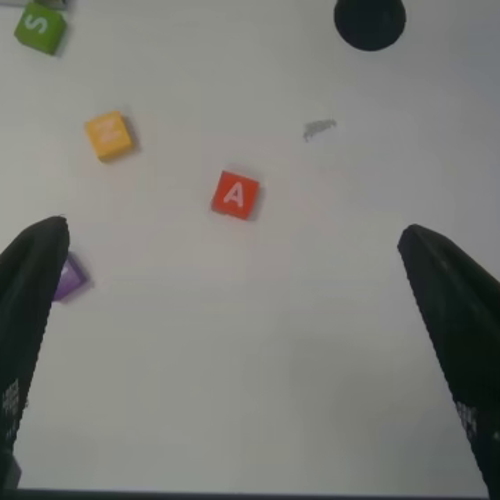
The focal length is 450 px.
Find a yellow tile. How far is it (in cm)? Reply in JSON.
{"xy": [107, 127], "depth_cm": 34.4}
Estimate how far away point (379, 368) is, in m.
0.35
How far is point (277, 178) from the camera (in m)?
0.36
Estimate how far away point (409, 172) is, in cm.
36.0
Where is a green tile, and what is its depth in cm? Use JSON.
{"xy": [42, 22], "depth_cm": 34.8}
